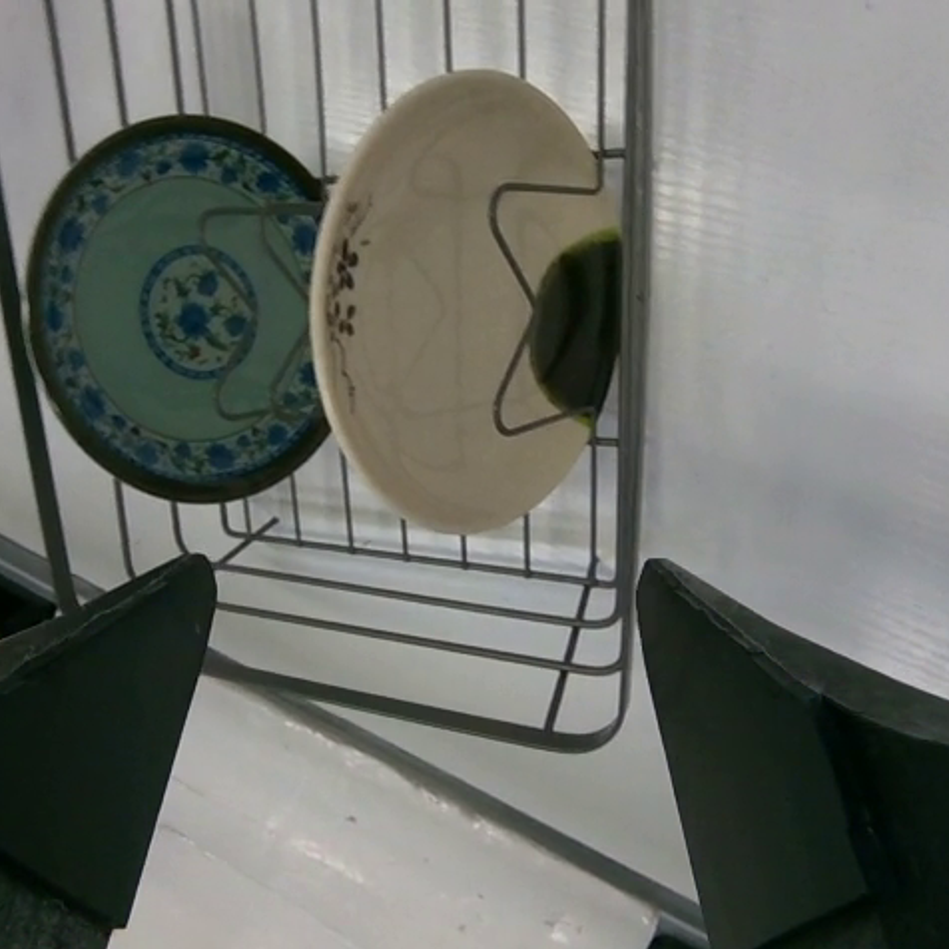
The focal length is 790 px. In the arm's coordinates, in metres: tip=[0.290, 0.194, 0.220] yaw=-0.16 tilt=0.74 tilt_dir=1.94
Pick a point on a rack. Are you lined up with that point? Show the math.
Rack: pixel (300, 547)
Going straight down, the gripper lands at: (643, 412)
Gap right in the picture: about -0.179 m
Gap up in the picture: about -0.086 m
Picture right, in the arm's axes = (cos(yaw), sin(yaw)) = (cos(-0.16), sin(-0.16)) = (0.987, -0.159)
Picture up, in the arm's axes = (-sin(yaw), cos(yaw)) = (0.159, 0.987)
Move = gap right * picture right + gap up * picture up = -0.179 * (0.987, -0.159) + (-0.086) * (0.159, 0.987) = (-0.190, -0.056) m
Target = tip + move = (0.290, 0.194) + (-0.190, -0.056) = (0.100, 0.138) m
Distance to move = sqrt((-0.190)^2 + (-0.056)^2) = 0.198 m
Lined up (within 0.02 m)? 0.198 >= 0.02, so no
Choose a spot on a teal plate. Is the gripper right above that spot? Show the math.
Teal plate: pixel (170, 343)
Going straight down, the gripper lands at: (643, 412)
Gap right in the picture: about -0.168 m
Gap up in the picture: about 0.030 m
Picture right, in the arm's axes = (cos(yaw), sin(yaw)) = (cos(-0.16), sin(-0.16)) = (0.987, -0.159)
Picture up, in the arm's axes = (-sin(yaw), cos(yaw)) = (0.159, 0.987)
Move = gap right * picture right + gap up * picture up = -0.168 * (0.987, -0.159) + 0.030 * (0.159, 0.987) = (-0.161, 0.056) m
Target = tip + move = (0.290, 0.194) + (-0.161, 0.056) = (0.129, 0.250) m
Distance to move = sqrt((-0.161)^2 + 0.056^2) = 0.170 m
Lined up (within 0.02 m)? 0.170 >= 0.02, so no
